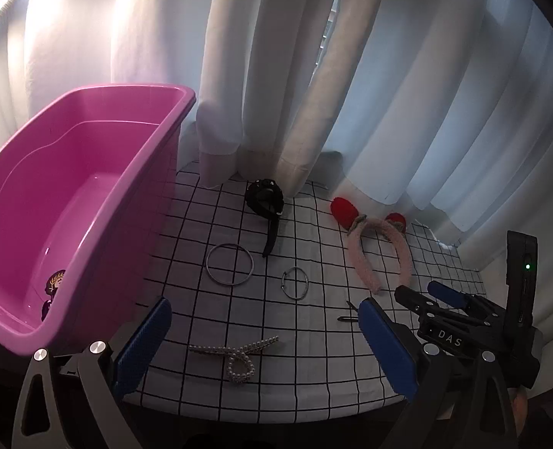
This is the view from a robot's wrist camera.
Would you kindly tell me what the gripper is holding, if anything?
Nothing, as far as I can see.

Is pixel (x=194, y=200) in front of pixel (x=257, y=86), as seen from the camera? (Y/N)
N

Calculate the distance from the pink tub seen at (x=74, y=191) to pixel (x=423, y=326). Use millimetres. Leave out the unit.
533

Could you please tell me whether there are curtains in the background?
Yes, pale curtains hang behind the surface.

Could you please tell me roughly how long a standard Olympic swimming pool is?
A standard Olympic swimming pool is 50 metres long.

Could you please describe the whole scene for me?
A round surface with a white and black grid pattern holds several small accessories, including ring-shaped items, a pink fuzzy headband and a black item with a tail-like end. A large pink container stands on the left, pale curtains hang behind, and dark gripper parts with blue pads are visible at the bottom and right.

